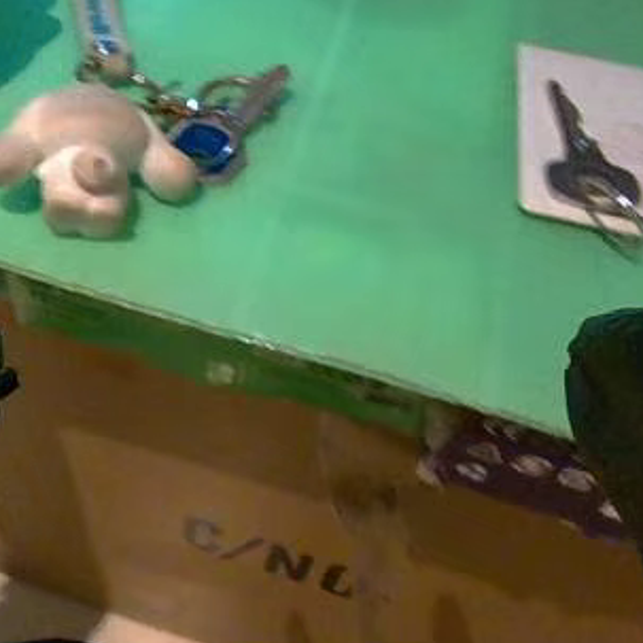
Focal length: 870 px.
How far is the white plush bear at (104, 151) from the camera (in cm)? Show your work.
True span ≈ 3.7 cm
Endpoints: (44, 213), (144, 112)
Span in pixels = √((144 - 44)² + (213 - 112)²) = 142 px
Distance = focal length · true span / span in pixels = 870 · 3.7 / 142 = 22.7 cm
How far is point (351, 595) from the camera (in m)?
0.49
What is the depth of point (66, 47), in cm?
26.9
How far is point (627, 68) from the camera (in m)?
0.28
